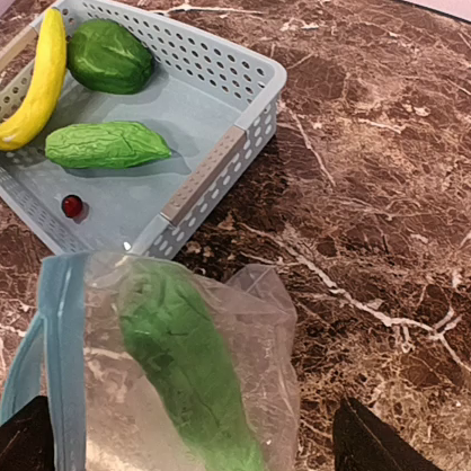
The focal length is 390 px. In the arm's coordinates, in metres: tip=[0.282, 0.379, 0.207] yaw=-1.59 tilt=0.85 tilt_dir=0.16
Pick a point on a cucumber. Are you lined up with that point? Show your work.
Cucumber: at (110, 145)
Where the gripper would land if lowered vertically: (248, 390)
Offset right in the image ≈ -0.107 m
Offset up in the image ≈ 0.201 m
Image right, in the arm's axes = (cos(yaw), sin(yaw)) = (cos(-1.59), sin(-1.59)) = (-0.019, -1.000)
Image up, in the arm's axes = (-sin(yaw), cos(yaw)) = (1.000, -0.019)
Move = offset right × image right + offset up × image up = -0.107 × (-0.019, -1.000) + 0.201 × (1.000, -0.019) = (0.203, 0.103) m
Target = tip + move = (0.282, 0.379) + (0.203, 0.103) = (0.485, 0.482) m
Length of the move = √(0.203² + 0.103²) = 0.228 m
Lined up (within 0.02 m)? 0.228 ≥ 0.02, so no
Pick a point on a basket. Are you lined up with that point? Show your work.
Basket: at (209, 98)
Where the gripper would land if lowered vertically: (248, 390)
Offset right in the image ≈ -0.025 m
Offset up in the image ≈ 0.268 m
Image right, in the arm's axes = (cos(yaw), sin(yaw)) = (cos(-1.59), sin(-1.59)) = (-0.019, -1.000)
Image up, in the arm's axes = (-sin(yaw), cos(yaw)) = (1.000, -0.019)
Move = offset right × image right + offset up × image up = -0.025 × (-0.019, -1.000) + 0.268 × (1.000, -0.019) = (0.268, 0.020) m
Target = tip + move = (0.282, 0.379) + (0.268, 0.020) = (0.550, 0.399) m
Length of the move = √(0.268² + 0.020²) = 0.269 m
Lined up (within 0.02 m)? 0.269 ≥ 0.02, so no
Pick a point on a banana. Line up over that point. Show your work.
Banana: at (20, 129)
Where the gripper would land if lowered vertically: (248, 390)
Offset right in the image ≈ -0.210 m
Offset up in the image ≈ 0.236 m
Image right, in the arm's axes = (cos(yaw), sin(yaw)) = (cos(-1.59), sin(-1.59)) = (-0.019, -1.000)
Image up, in the arm's axes = (-sin(yaw), cos(yaw)) = (1.000, -0.019)
Move = offset right × image right + offset up × image up = -0.210 × (-0.019, -1.000) + 0.236 × (1.000, -0.019) = (0.240, 0.206) m
Target = tip + move = (0.282, 0.379) + (0.240, 0.206) = (0.522, 0.585) m
Length of the move = √(0.240² + 0.206²) = 0.316 m
Already lined up (within 0.02 m)? 0.316 ≥ 0.02, so no
